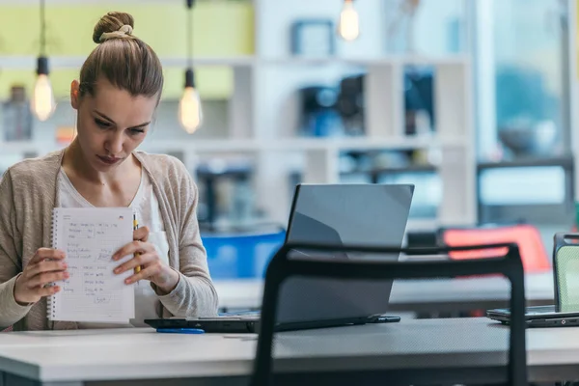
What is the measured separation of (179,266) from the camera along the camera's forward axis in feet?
10.8

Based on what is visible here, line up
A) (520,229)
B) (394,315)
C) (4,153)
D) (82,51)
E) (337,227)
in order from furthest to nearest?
(82,51) > (4,153) > (520,229) > (394,315) > (337,227)

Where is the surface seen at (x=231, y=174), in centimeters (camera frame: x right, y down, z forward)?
(-40, -13, 955)

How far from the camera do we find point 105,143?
9.74 feet

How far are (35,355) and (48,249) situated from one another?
0.37m

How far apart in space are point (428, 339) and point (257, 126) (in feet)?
19.7

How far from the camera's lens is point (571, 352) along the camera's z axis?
237 cm

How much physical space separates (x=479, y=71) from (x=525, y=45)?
0.43 meters

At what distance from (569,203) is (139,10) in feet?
10.4

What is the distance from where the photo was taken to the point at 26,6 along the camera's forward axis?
31.0 feet

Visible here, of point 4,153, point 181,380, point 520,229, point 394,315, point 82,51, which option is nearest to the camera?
point 181,380

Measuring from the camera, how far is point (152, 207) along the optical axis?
3240 millimetres

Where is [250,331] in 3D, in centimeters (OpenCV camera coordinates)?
(-8, 29, 289)

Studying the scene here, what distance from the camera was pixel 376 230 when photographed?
8.90 ft

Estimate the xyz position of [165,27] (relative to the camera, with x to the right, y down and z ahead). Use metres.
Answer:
(-0.85, -1.13, 9.51)

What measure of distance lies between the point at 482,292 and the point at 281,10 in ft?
26.8

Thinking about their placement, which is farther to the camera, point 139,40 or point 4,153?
point 4,153

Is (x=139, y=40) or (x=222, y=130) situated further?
(x=222, y=130)

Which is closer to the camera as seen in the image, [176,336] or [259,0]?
[176,336]

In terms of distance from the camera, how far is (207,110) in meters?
11.3

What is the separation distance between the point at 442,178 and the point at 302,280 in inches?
258

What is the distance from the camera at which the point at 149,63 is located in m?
3.04

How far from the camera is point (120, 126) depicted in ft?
9.69
